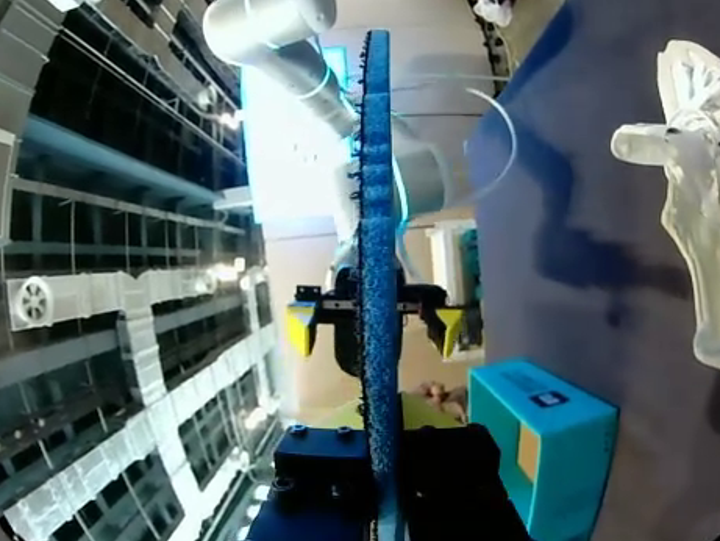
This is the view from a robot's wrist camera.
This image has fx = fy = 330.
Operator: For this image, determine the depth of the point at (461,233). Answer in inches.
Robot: That's 76.8 in.
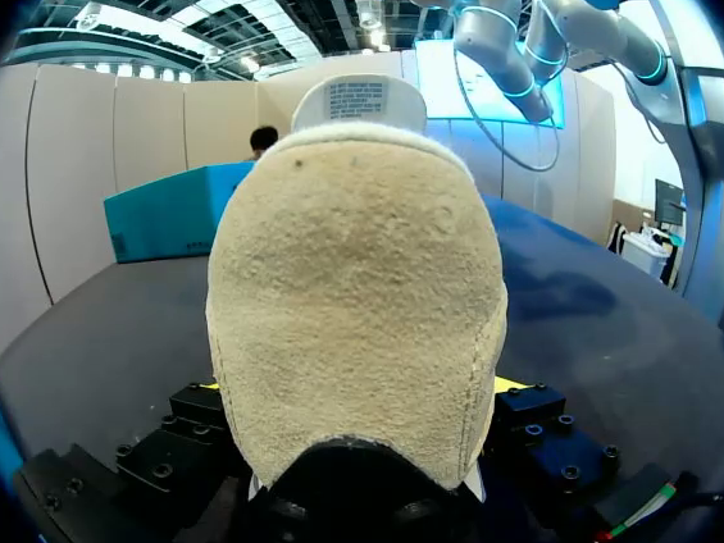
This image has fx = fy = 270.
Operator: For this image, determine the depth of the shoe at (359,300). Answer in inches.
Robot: That's 1.8 in.
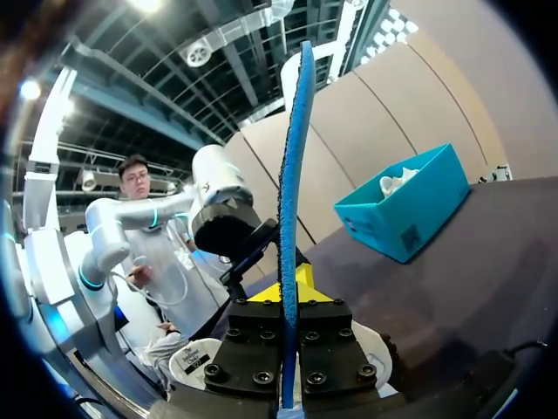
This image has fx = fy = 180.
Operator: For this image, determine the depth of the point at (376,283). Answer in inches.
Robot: That's 13.0 in.
